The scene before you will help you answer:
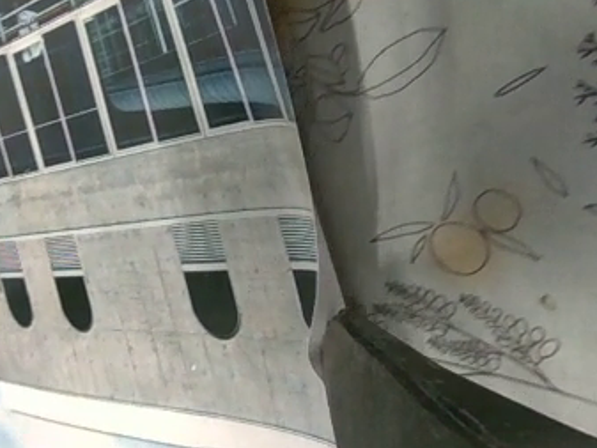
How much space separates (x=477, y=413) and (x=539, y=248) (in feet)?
0.177

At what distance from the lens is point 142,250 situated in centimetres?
20.2

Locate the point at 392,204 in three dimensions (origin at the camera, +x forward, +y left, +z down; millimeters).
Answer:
(156, -17, -4)

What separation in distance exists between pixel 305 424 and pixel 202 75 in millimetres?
85

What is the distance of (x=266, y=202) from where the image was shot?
0.564 ft

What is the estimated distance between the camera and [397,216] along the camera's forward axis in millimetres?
156

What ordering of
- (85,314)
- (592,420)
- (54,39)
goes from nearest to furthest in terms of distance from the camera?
(592,420)
(54,39)
(85,314)

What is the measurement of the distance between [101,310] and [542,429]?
0.155m

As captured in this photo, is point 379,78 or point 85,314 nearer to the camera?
point 379,78

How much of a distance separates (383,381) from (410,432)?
12 mm

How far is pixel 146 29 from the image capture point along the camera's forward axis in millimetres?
178

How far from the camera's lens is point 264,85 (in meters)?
0.163

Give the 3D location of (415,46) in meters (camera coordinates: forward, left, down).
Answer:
(0.144, -0.020, -0.032)

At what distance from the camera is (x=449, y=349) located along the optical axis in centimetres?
15.8

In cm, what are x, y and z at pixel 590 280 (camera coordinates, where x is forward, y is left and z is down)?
(13.9, -4.8, 1.0)

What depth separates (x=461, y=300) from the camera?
154mm

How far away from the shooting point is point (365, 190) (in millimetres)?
158

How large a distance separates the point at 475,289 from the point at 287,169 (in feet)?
0.147

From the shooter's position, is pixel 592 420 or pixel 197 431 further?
pixel 197 431

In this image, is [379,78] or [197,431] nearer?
[379,78]

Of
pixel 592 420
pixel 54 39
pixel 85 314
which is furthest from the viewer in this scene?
pixel 85 314

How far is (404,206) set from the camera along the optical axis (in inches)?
6.09

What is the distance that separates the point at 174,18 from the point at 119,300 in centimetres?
8.4
